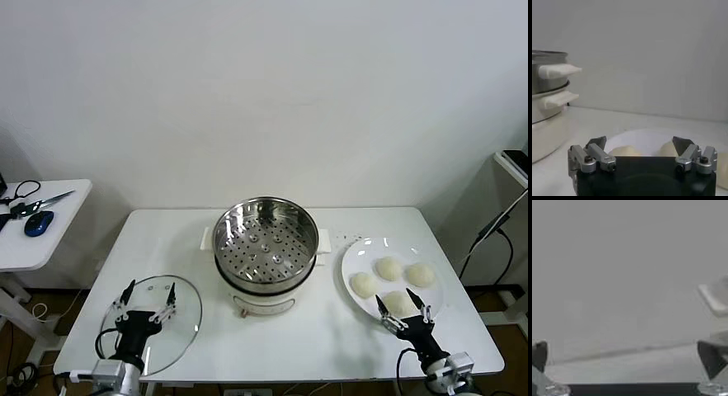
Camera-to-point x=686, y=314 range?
70.3 centimeters
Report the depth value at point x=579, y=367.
68.5 centimeters
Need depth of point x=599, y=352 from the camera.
71.3 centimeters
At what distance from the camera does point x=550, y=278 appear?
66.6 centimeters
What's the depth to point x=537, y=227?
63.7 centimeters
